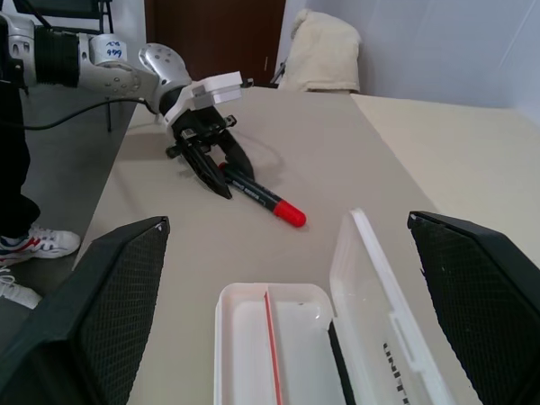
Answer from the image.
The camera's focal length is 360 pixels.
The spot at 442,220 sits 89 millimetres from the camera.
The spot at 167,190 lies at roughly 389 millimetres from the camera.
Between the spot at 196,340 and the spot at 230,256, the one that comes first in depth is the spot at 196,340.
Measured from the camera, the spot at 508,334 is 65 millimetres away.
